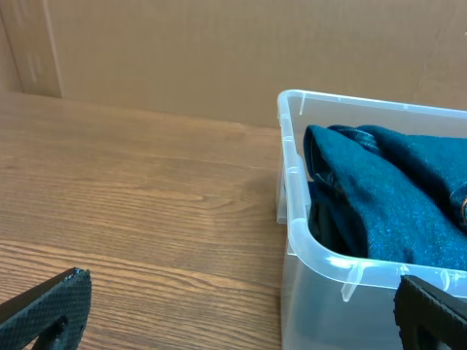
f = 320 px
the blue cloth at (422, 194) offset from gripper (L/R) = 12 cm right
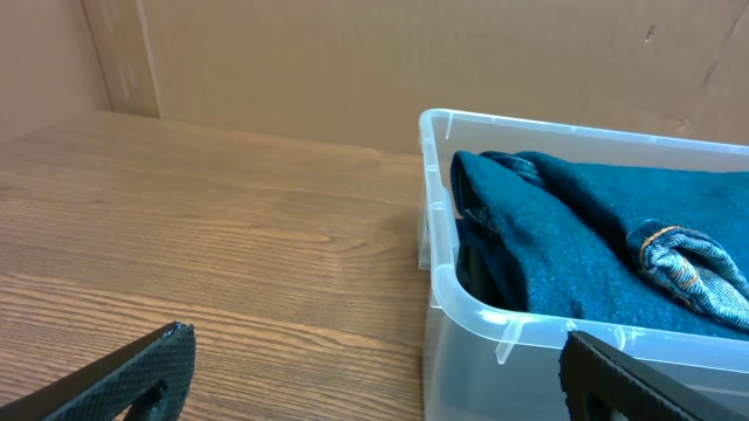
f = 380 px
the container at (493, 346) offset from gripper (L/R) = 5 cm right
